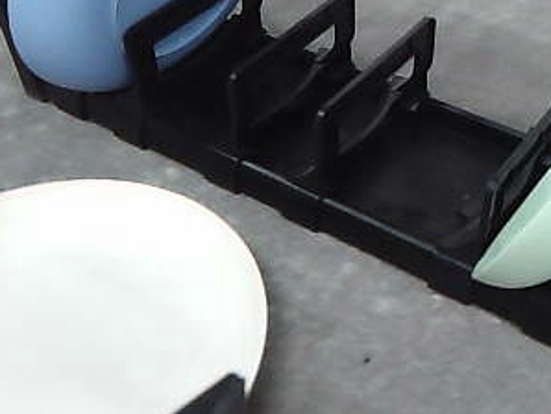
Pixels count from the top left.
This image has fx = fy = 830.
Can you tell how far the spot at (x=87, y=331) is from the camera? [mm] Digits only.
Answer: 413
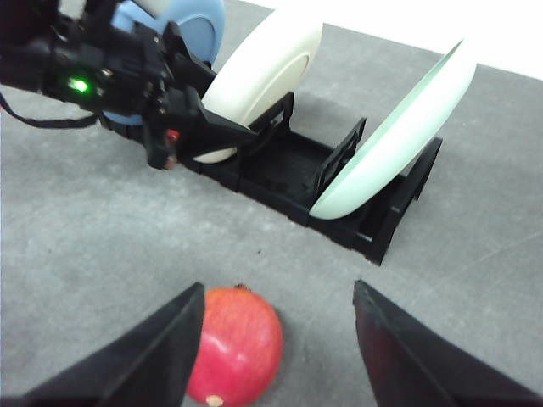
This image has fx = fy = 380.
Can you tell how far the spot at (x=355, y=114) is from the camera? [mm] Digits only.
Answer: 545
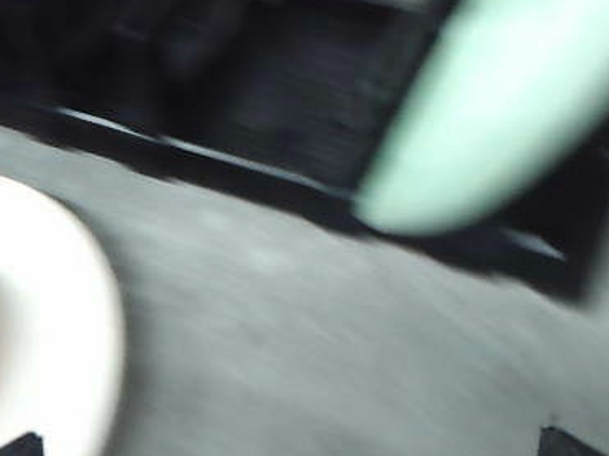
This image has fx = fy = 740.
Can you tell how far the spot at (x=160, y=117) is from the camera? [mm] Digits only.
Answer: 295
